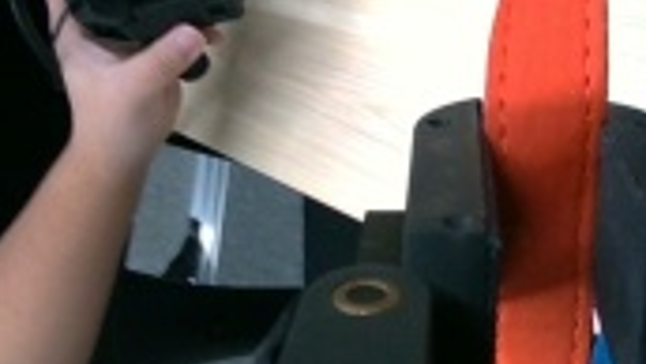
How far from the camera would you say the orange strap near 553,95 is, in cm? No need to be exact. 10
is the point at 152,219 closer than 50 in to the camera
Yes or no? no
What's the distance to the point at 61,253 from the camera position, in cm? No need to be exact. 53
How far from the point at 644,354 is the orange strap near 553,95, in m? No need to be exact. 0.03
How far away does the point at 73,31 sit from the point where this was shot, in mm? 466
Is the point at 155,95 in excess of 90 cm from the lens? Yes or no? no
